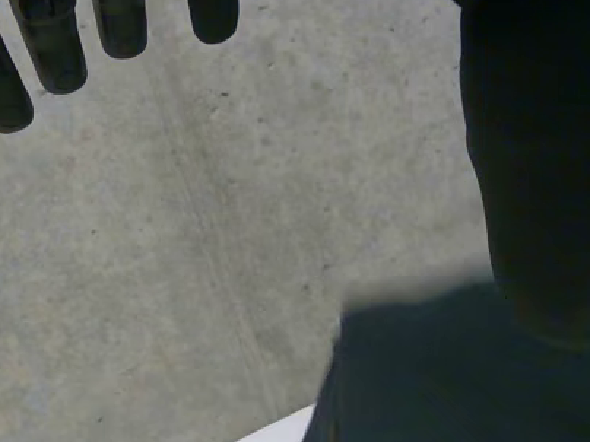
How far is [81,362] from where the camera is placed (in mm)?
654

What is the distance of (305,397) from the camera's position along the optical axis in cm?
77.3

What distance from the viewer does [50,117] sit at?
64.5 cm

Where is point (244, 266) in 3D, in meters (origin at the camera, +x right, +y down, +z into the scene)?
(-0.066, 0.059, 0.740)

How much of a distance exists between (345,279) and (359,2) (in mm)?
378

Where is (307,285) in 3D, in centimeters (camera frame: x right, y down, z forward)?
(1.6, 8.7, 77.5)

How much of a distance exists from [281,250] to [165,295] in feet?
0.537

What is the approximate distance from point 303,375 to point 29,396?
350 mm

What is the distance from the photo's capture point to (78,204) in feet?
2.152

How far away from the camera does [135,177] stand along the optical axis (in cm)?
68.4

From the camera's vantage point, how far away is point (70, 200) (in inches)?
25.70

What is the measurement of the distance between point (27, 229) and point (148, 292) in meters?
0.160

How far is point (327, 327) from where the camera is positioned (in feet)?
2.582

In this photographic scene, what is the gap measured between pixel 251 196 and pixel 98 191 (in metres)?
0.194

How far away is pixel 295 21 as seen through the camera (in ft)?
2.526

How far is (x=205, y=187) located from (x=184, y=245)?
0.078 meters

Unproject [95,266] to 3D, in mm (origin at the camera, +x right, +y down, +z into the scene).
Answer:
(-238, 54, 663)

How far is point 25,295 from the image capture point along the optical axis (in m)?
0.630
